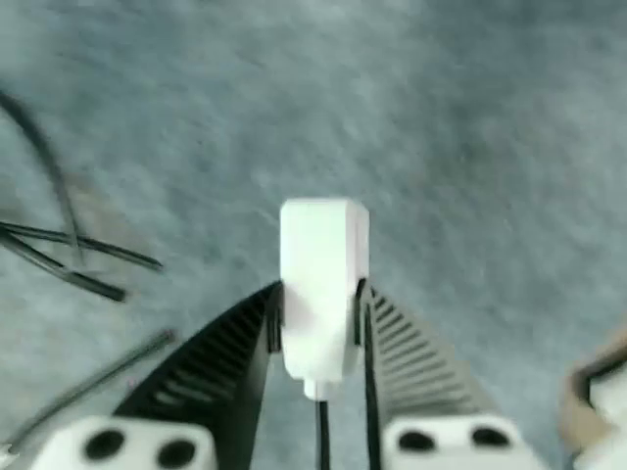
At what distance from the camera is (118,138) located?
0.531 ft

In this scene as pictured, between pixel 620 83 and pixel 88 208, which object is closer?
pixel 620 83

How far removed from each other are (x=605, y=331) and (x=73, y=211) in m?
0.223

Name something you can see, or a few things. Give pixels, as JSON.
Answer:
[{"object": "white connector", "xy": [323, 246]}]

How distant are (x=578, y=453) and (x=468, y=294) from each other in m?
0.110

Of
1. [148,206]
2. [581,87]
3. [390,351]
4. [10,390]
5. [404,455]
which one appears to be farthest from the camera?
[10,390]

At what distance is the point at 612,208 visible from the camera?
0.163 meters

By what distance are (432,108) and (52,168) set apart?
14.2cm

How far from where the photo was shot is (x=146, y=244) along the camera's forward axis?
0.180m

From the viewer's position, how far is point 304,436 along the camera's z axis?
22.2cm

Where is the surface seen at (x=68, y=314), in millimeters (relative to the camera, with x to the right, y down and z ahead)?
(-109, 35, 198)

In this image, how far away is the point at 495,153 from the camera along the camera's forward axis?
157mm

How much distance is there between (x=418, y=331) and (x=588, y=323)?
12.0 cm

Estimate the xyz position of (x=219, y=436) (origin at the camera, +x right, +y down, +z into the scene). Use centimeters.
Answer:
(-1.6, 3.5, 7.8)

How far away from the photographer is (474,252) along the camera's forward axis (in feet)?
0.572

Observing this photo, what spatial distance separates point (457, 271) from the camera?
0.179 m

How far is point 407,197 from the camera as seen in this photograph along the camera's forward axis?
166mm

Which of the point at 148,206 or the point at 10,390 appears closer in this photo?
the point at 148,206
